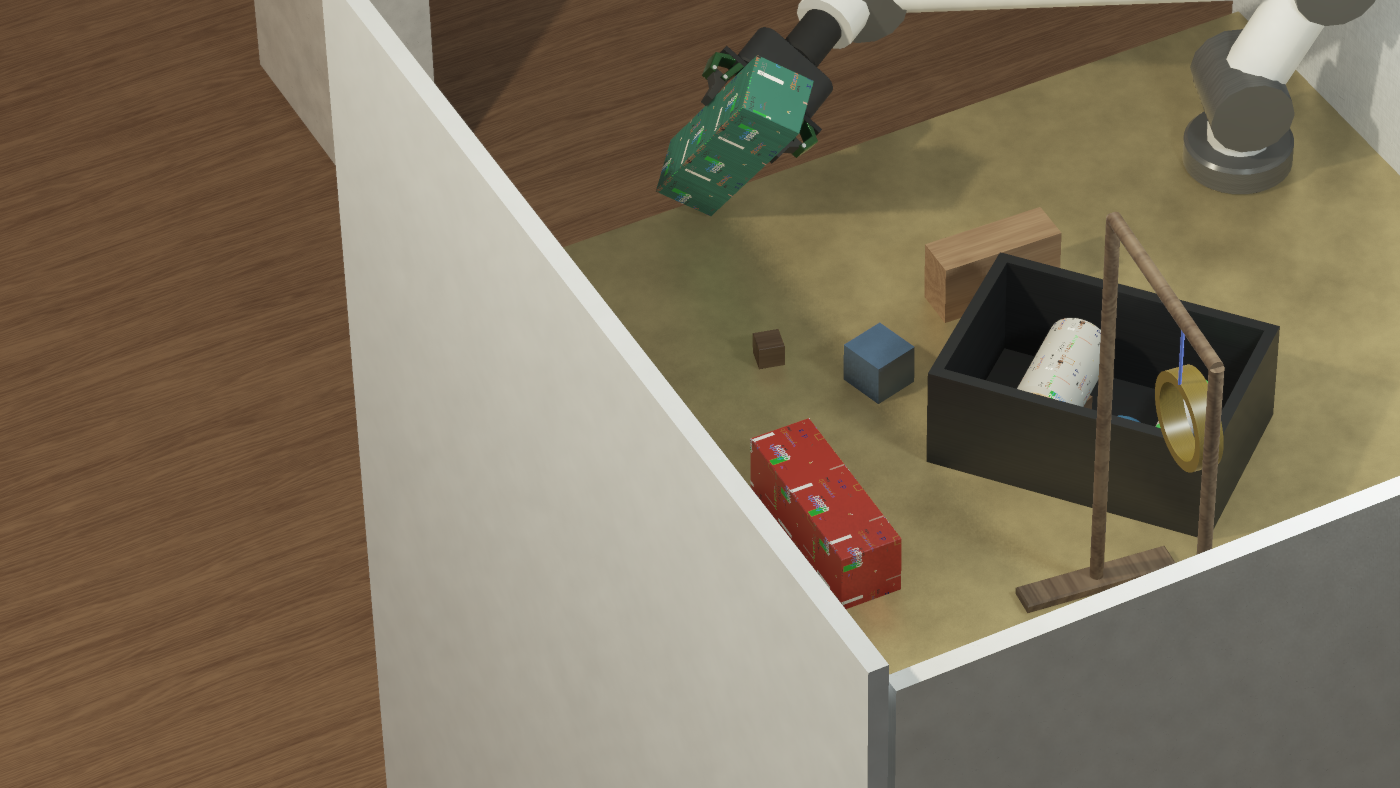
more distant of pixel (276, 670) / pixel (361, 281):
pixel (276, 670)
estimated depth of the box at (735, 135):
5.40 m
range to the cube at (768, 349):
5.37 m
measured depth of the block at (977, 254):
5.40 m
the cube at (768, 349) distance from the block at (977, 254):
0.24 m
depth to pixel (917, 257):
5.51 m
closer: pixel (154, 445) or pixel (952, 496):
pixel (952, 496)
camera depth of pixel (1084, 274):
5.30 m
